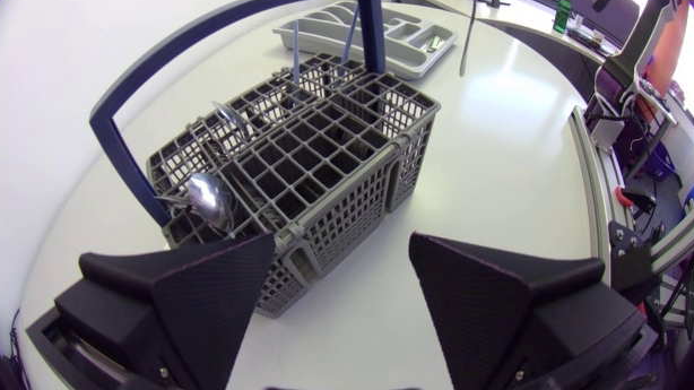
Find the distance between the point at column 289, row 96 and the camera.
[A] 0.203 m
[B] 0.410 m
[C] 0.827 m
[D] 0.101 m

[A]

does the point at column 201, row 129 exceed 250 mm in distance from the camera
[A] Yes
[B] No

[B]

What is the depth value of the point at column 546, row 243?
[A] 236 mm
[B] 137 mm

[A]

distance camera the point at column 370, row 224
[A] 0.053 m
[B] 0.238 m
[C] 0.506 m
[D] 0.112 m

[B]

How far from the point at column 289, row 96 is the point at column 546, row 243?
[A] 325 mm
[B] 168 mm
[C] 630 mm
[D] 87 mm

[A]

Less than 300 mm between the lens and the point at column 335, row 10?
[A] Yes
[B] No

[B]

